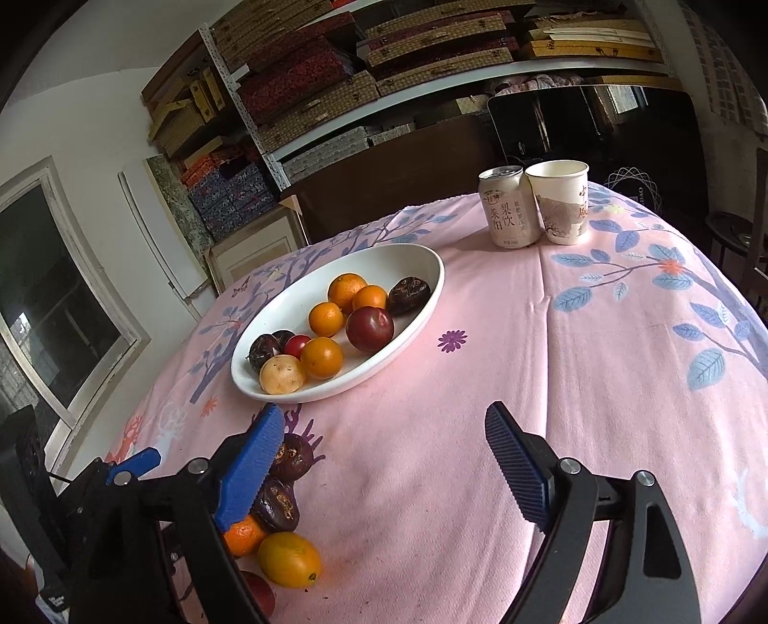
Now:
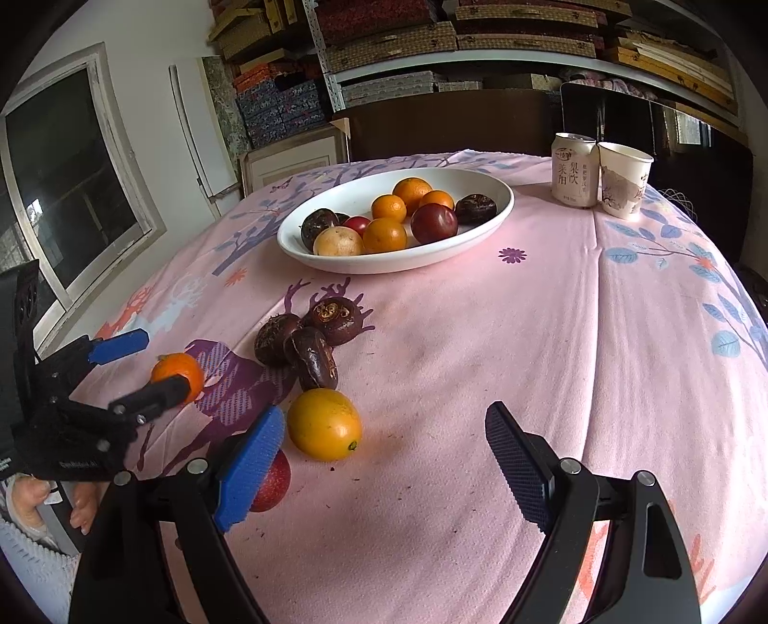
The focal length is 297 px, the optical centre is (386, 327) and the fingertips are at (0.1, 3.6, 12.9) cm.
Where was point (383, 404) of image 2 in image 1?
[339, 535]
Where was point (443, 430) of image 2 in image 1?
[390, 553]
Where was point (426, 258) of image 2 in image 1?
[366, 374]
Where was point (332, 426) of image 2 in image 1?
[293, 564]
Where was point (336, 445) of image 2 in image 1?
[300, 577]
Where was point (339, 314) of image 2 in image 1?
[288, 454]
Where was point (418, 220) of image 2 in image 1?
[352, 327]
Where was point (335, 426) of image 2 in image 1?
[295, 563]
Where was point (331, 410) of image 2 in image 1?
[290, 550]
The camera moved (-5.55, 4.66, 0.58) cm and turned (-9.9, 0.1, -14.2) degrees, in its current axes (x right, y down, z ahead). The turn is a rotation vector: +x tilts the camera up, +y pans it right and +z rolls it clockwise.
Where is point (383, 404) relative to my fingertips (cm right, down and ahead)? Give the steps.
Match in image 1: (339, 535)
Lens distortion: too large to triangulate
Estimated depth ≈ 16.4 cm
Right of the camera ≈ -0.2 cm
Down from the camera ≈ 4.4 cm
Offset = (right, down, depth) − fingertips = (-0.2, 4.4, 16.4) − (0.1, 3.6, 12.9) = (-0.3, 0.8, 3.5) cm
Between the fingers? no
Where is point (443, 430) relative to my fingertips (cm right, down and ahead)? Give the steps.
Match in image 1: (390, 553)
Lens distortion: too large to triangulate
Estimated depth ≈ 14.3 cm
Right of the camera ≈ 2.9 cm
Down from the camera ≈ 5.3 cm
Offset = (right, down, depth) − fingertips = (2.9, 5.3, 14.3) − (0.1, 3.6, 12.9) = (2.8, 1.7, 1.4) cm
Between the fingers? no
